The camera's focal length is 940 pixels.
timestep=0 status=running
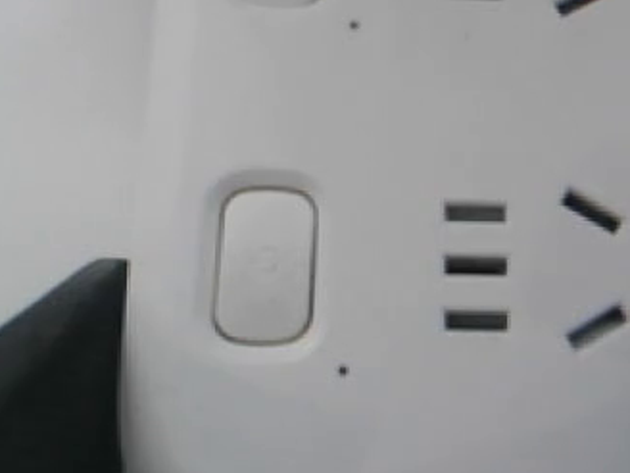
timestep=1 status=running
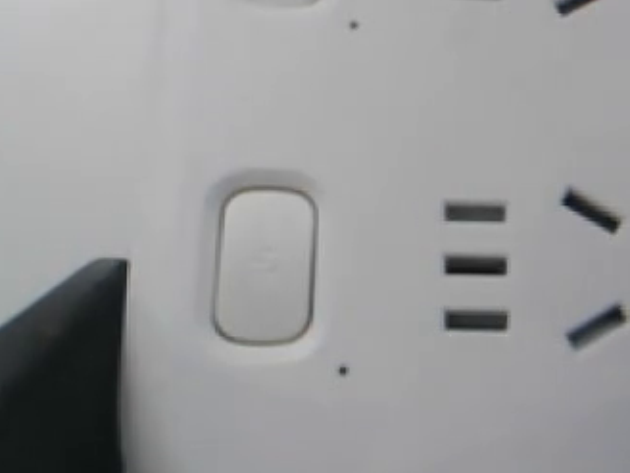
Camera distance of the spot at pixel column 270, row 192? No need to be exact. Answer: 4 inches
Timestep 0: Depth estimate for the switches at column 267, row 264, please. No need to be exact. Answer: 4 inches
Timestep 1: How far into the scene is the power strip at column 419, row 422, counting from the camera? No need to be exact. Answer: 4 inches
